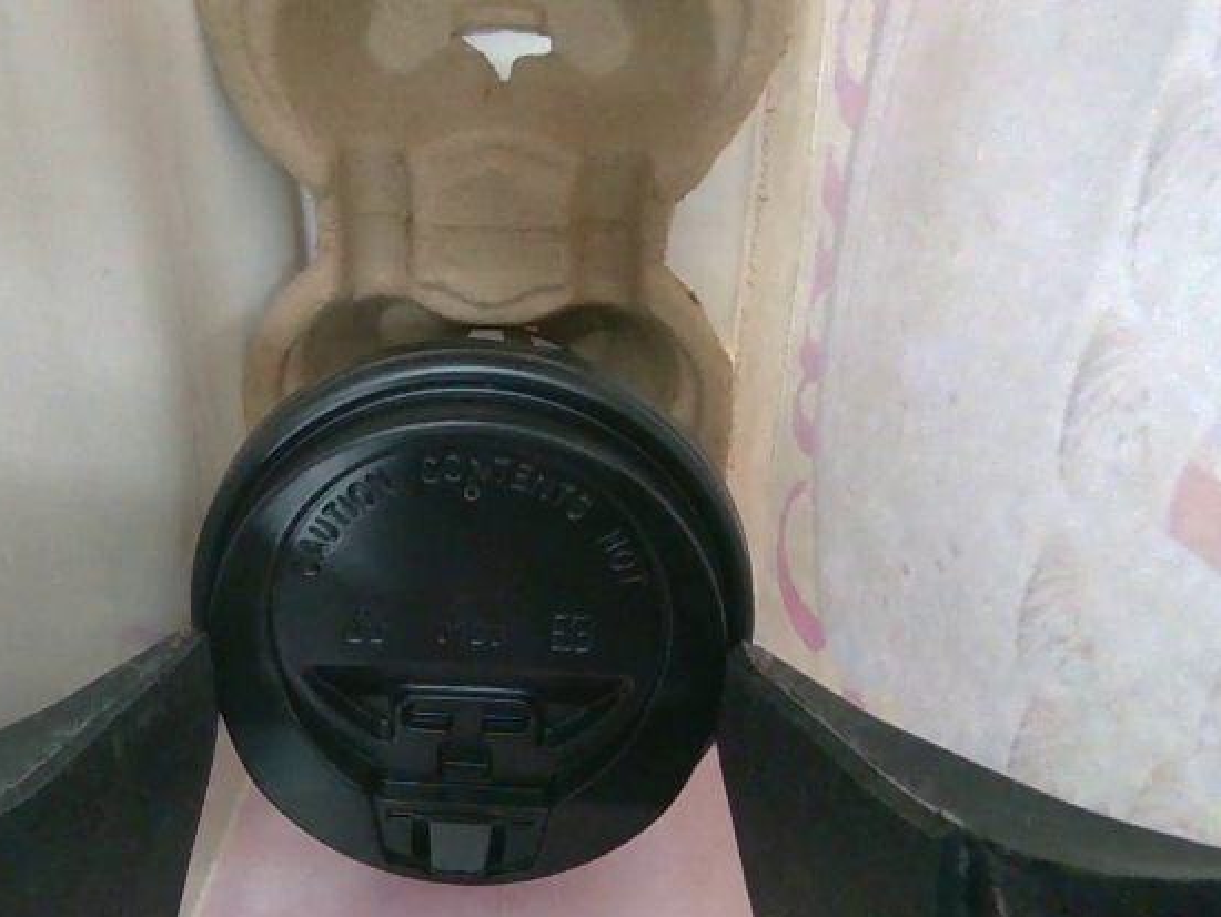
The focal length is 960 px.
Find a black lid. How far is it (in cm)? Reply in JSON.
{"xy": [471, 565], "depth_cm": 13.5}
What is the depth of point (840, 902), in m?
0.10
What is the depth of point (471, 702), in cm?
14.2
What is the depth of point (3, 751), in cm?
9.6
